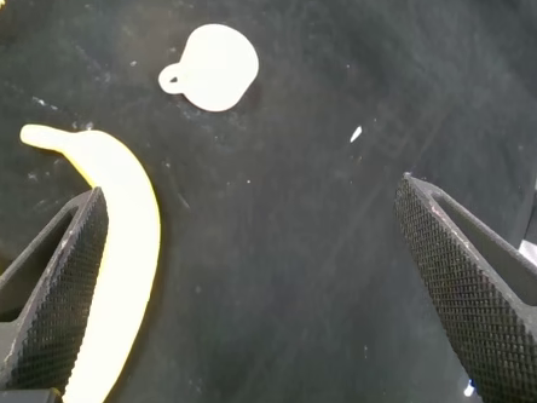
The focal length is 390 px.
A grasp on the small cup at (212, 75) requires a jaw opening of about 2.1 in.
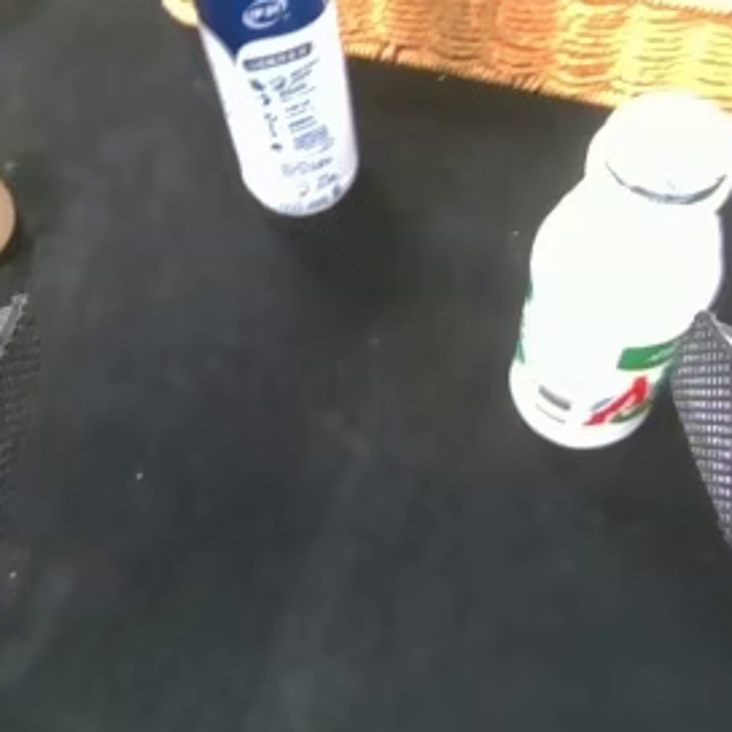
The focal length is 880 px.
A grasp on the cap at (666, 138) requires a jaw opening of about 1.2 in.
